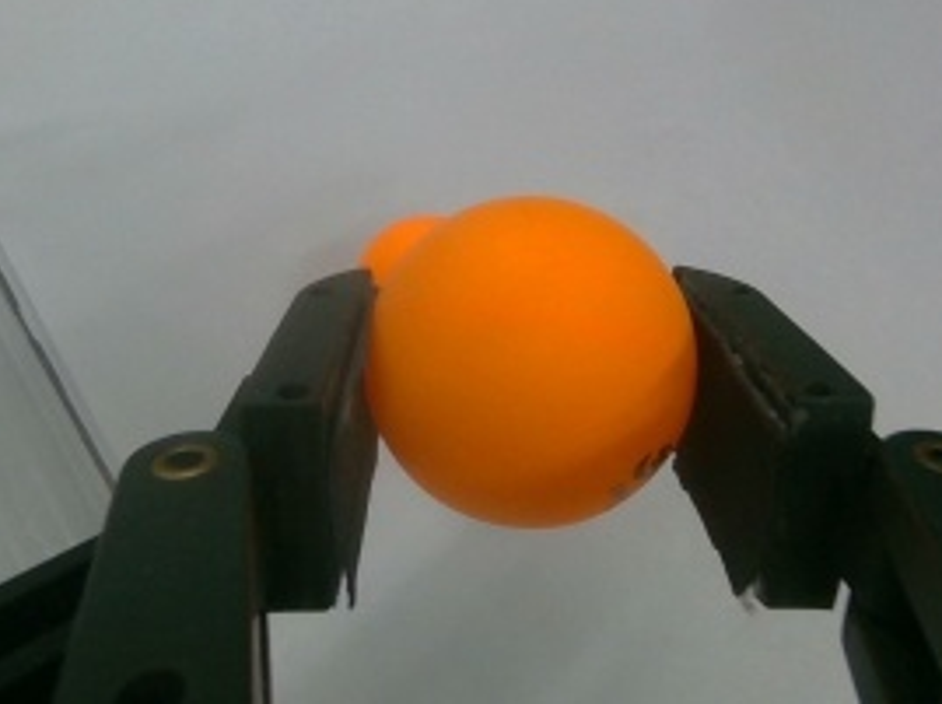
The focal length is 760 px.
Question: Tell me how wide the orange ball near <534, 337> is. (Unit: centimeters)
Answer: 3.4 cm, roughly.

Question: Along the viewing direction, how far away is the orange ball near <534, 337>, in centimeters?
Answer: Roughly 6.8 cm from the viewpoint.

